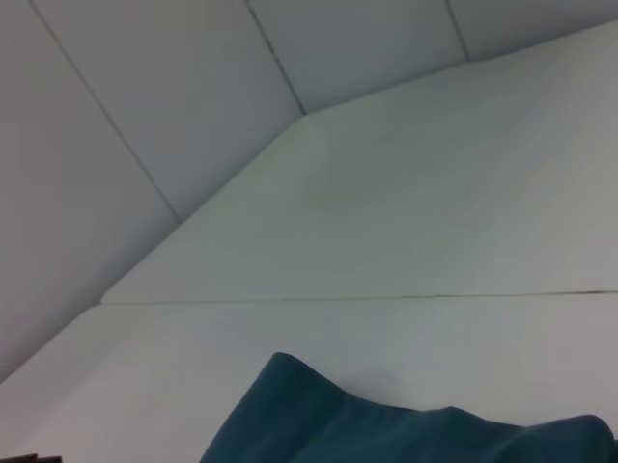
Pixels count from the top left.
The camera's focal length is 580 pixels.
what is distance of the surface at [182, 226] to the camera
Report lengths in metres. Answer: 1.004 metres.
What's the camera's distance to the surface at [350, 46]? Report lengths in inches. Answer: 42.6 inches.
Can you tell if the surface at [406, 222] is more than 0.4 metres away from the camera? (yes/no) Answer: Yes.
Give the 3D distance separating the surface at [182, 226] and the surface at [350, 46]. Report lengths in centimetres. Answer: 44.9 centimetres.
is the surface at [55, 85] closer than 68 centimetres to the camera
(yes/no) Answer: No.
